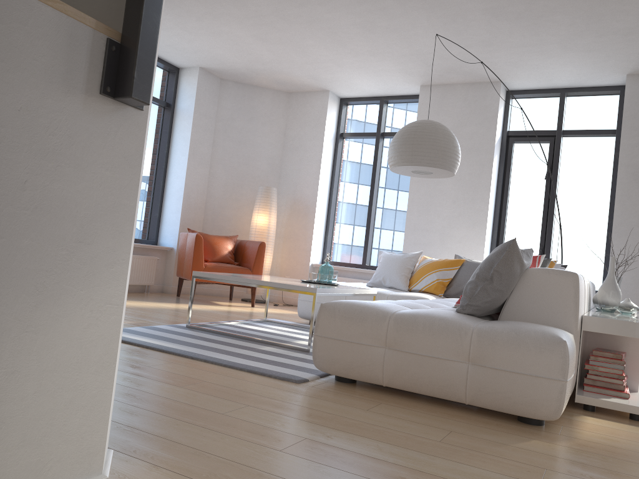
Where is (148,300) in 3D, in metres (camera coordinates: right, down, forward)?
(-1.87, 0.66, 6.04)

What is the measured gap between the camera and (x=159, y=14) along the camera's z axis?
46.8 inches

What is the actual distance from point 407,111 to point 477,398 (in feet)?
18.5

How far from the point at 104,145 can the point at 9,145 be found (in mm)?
208

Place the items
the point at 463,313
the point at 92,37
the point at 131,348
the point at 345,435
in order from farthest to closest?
the point at 131,348
the point at 463,313
the point at 345,435
the point at 92,37

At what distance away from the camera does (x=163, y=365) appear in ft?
9.36

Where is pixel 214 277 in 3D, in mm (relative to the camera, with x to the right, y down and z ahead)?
(-783, 287, 4144)

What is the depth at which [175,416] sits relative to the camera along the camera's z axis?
2018 mm

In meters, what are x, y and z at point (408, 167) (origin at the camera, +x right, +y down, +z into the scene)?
(0.72, -0.58, 4.46)

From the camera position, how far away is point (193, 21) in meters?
5.85

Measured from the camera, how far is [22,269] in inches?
40.2

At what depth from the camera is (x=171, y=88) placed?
24.3ft

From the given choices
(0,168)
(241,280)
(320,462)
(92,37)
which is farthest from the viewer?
(241,280)

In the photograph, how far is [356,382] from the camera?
9.82ft

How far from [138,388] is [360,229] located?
221 inches

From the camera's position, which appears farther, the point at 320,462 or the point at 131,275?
the point at 131,275

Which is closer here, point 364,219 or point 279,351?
point 279,351

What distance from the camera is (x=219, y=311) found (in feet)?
18.8

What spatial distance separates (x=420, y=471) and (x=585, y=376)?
6.08 feet

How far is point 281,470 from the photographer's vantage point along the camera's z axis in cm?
162

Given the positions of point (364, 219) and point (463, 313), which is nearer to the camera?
point (463, 313)

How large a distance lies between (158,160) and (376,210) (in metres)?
3.03

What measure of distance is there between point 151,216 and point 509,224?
4612 millimetres
